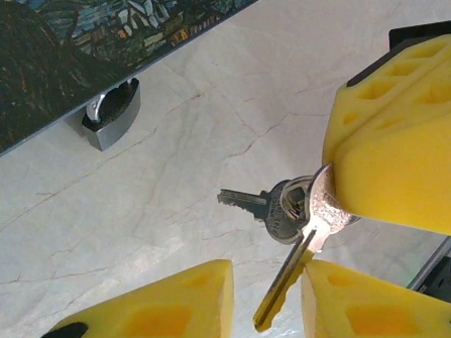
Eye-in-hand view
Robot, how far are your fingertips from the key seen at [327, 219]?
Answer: About 2.1 cm.
